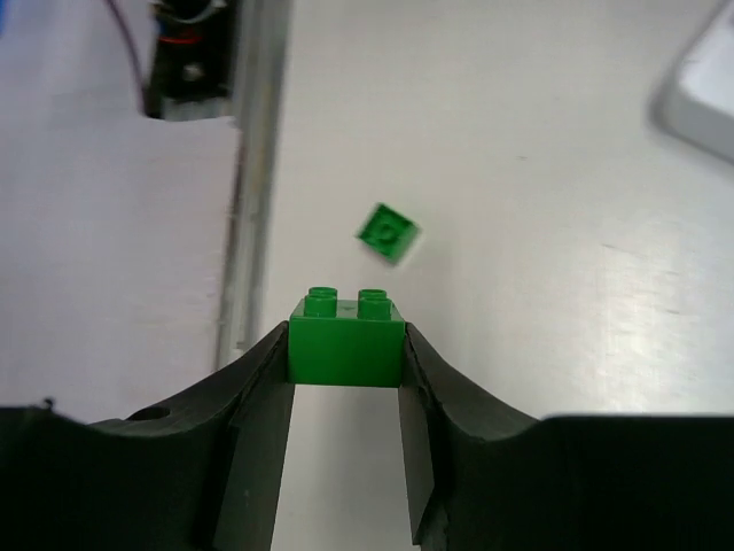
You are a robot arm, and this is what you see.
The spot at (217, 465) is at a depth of 2.6 in.
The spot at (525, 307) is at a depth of 11.9 in.
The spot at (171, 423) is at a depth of 2.7 in.
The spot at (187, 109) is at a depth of 17.1 in.
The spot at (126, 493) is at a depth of 1.9 in.
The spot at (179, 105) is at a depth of 17.3 in.
